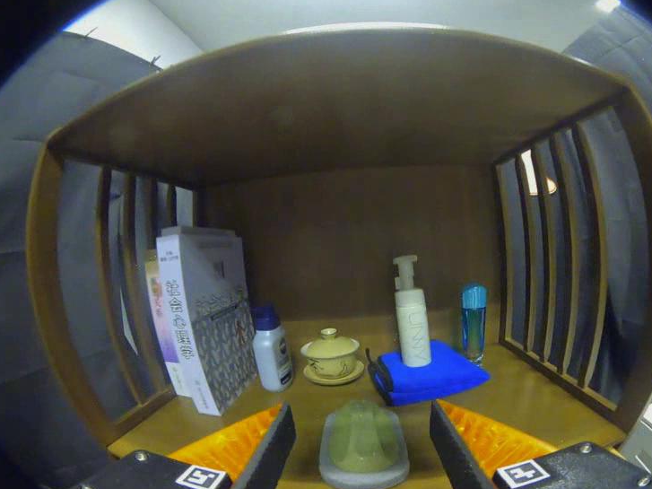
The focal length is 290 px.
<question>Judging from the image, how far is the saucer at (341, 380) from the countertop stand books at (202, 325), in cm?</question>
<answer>19.5 cm.</answer>
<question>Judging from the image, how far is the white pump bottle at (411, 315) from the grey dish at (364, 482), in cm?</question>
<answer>26.2 cm.</answer>
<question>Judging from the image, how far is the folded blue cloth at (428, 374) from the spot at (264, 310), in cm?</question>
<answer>22.9 cm.</answer>
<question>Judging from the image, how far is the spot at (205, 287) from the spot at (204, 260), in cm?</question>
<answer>3.6 cm.</answer>
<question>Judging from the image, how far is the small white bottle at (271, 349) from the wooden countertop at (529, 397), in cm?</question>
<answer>32.6 cm.</answer>
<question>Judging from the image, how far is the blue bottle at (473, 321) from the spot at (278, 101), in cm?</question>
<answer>38.2 cm.</answer>
